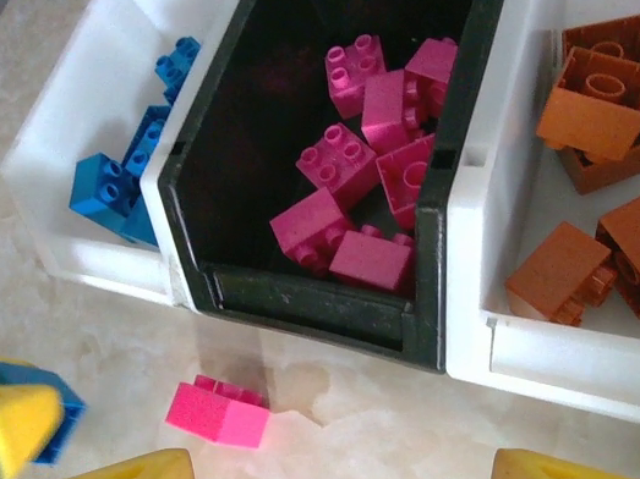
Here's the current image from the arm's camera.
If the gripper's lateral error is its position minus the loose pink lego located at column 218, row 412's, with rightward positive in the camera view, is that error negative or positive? positive
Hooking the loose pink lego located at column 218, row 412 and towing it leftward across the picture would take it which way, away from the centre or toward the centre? away from the centre
